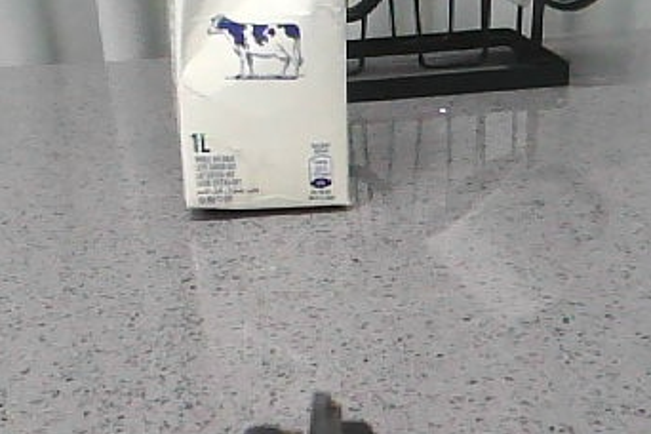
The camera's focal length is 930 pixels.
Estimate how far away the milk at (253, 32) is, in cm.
38.6
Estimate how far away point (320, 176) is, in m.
0.415
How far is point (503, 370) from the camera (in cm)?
29.2
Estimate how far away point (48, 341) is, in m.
0.328
